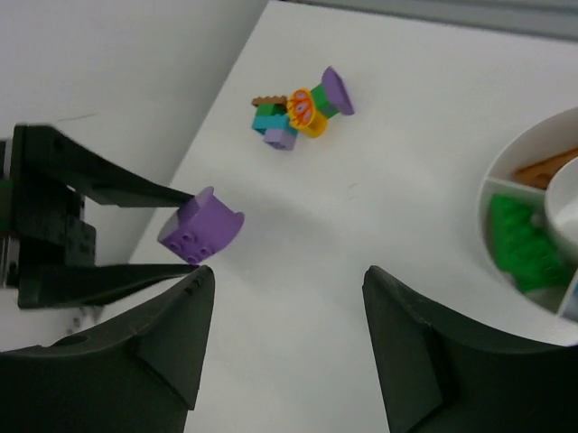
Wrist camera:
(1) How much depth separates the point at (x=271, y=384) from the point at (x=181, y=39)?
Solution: 200 millimeters
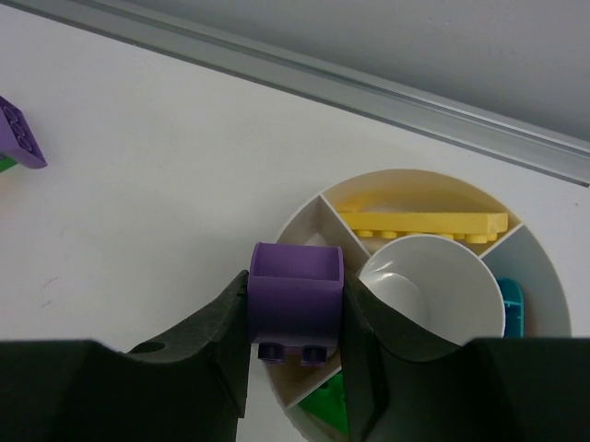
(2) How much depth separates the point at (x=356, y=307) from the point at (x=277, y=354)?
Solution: 28 millimeters
